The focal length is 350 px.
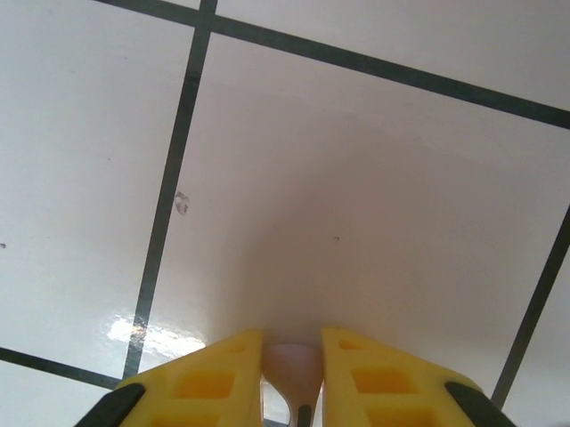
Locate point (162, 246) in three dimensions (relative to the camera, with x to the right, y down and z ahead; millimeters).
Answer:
(-32, 8, 92)

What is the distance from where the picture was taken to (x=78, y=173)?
90 millimetres

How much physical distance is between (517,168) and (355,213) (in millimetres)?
41

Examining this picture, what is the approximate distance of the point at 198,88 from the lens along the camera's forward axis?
0.085 m

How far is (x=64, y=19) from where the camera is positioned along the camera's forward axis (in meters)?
0.084

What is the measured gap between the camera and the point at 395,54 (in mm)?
82

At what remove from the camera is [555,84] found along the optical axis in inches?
3.22

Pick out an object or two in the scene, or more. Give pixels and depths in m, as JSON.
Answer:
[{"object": "pale earbud", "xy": [292, 369], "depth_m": 0.091}]

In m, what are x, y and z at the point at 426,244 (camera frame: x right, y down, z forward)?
(0.036, 0.007, 0.089)

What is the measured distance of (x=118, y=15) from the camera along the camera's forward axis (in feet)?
0.274

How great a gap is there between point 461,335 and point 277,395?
0.052 m

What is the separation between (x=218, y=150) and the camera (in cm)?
8.7

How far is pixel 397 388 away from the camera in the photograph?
0.071 meters

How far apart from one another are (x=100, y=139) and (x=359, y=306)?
7.9 cm

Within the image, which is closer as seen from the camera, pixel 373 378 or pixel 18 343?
pixel 373 378

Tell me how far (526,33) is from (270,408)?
0.376ft
